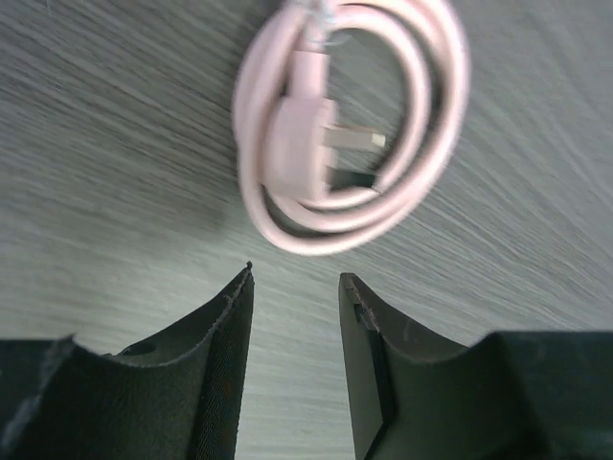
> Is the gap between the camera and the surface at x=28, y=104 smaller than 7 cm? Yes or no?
No.
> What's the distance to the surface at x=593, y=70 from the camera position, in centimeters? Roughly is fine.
Estimated at 20 cm.
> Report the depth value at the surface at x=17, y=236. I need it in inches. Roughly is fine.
Its depth is about 5 in.
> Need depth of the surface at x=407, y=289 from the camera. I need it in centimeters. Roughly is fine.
The surface at x=407, y=289 sits about 23 cm away.
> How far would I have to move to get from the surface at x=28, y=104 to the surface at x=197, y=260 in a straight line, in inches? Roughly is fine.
About 3 in apart.
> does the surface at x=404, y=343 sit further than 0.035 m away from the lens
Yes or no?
Yes.
